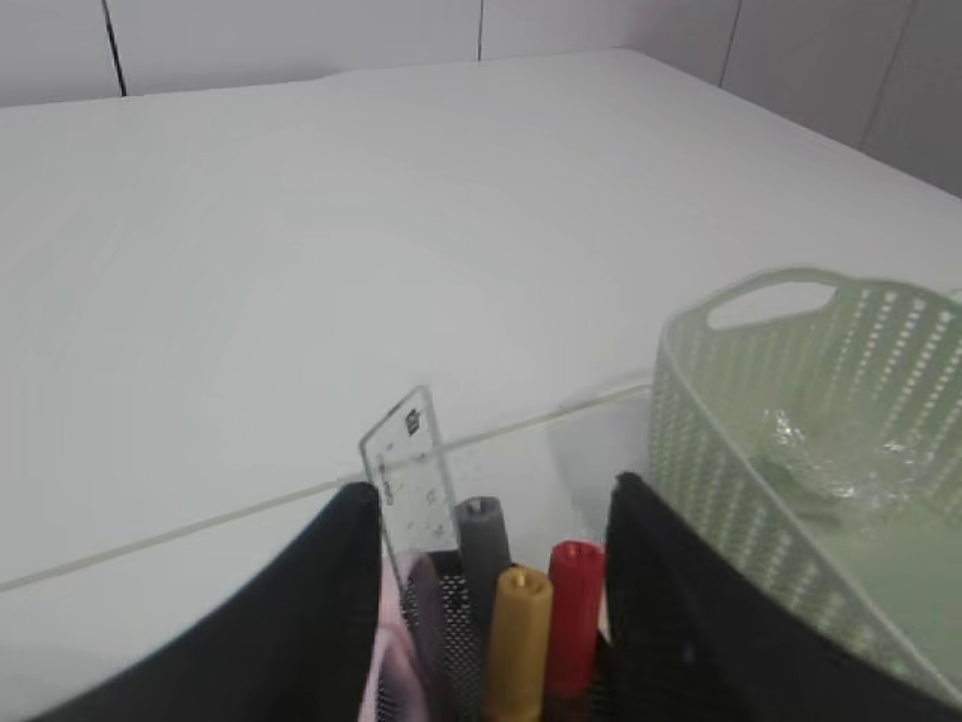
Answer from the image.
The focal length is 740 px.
In the left-right direction, the pink scissors handle at (394, 662) is displaced from the claw by 0.8 inches left.
Seen from the hand camera, aiming at the pink scissors handle at (394, 662) calls for a shift down.
Along the gripper's pointing direction, the pink scissors handle at (394, 662) lies ahead of the fingertips by 0.9 inches.
